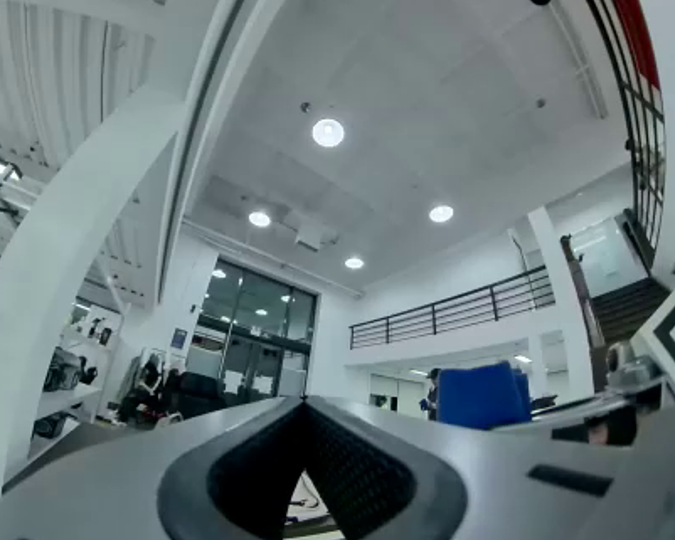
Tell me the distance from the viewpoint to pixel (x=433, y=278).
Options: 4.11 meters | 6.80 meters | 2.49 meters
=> 6.80 meters
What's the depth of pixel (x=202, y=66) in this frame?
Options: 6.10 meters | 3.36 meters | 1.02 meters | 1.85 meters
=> 1.02 meters
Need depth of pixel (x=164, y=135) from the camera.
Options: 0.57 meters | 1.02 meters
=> 1.02 meters
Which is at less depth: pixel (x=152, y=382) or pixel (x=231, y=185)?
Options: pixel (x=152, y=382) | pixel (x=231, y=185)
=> pixel (x=152, y=382)
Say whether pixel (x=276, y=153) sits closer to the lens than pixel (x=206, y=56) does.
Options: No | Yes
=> No
